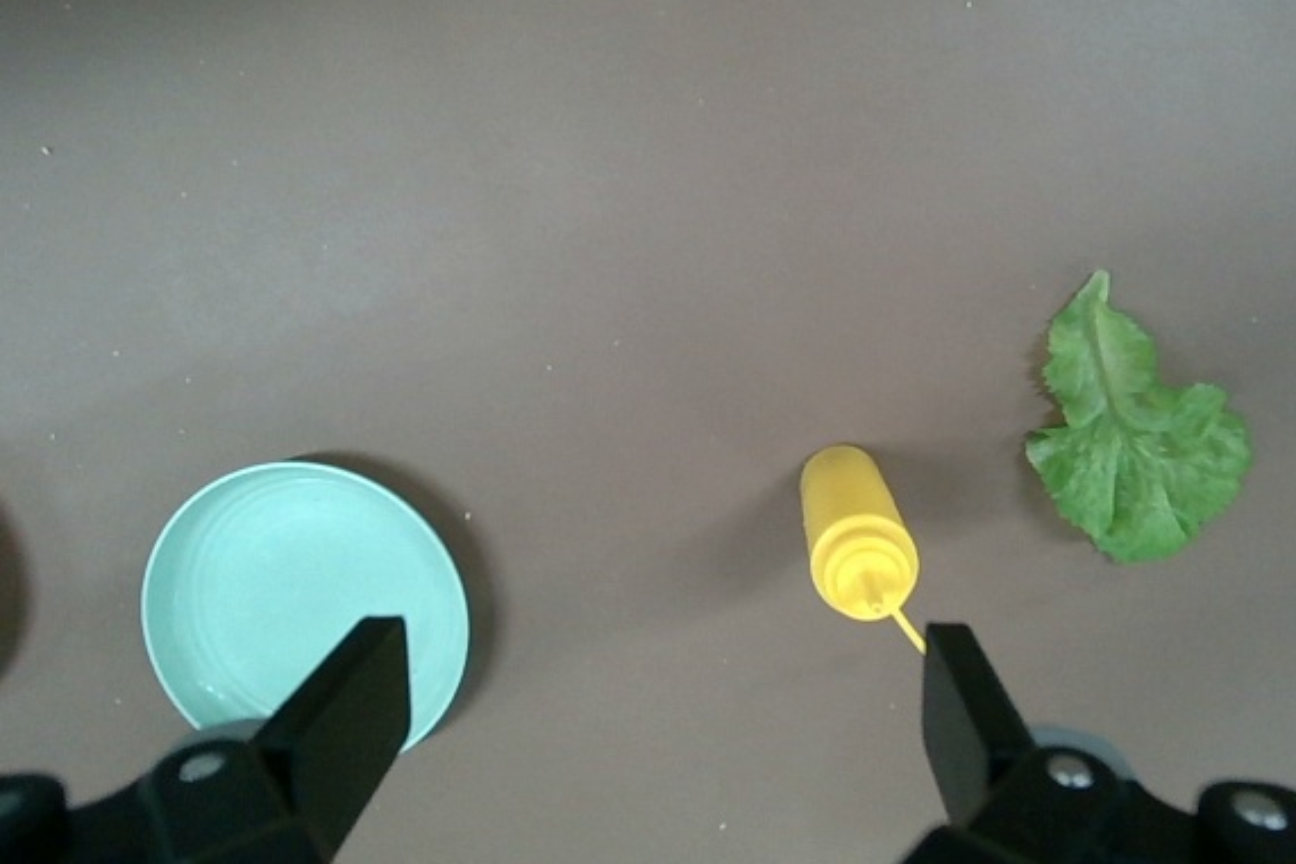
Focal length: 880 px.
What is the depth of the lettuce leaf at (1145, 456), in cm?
53.7
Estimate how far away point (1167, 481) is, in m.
0.509
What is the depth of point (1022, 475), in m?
0.521
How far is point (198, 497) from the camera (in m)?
0.511
